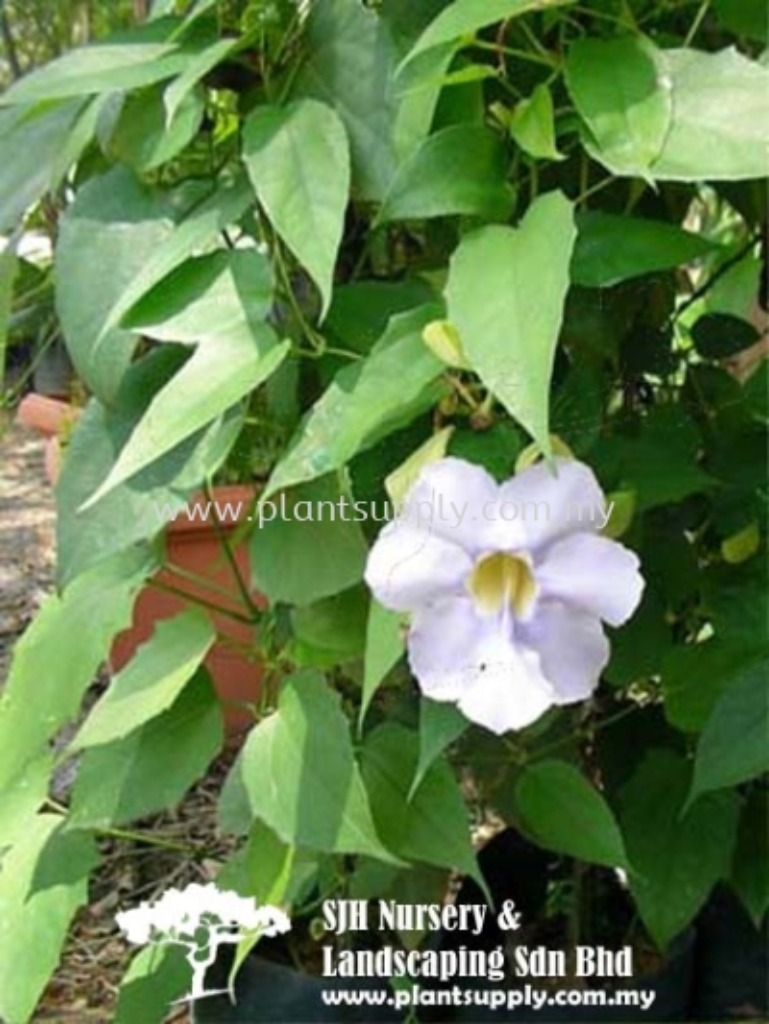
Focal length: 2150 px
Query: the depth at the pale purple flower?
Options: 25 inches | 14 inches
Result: 25 inches
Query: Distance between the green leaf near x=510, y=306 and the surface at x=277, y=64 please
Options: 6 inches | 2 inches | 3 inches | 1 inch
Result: 6 inches
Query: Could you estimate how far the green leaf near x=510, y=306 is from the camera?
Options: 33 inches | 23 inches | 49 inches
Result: 23 inches
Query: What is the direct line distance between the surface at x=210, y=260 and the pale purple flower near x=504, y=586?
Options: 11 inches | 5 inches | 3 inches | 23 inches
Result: 5 inches
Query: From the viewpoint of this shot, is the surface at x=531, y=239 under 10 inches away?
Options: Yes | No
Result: No
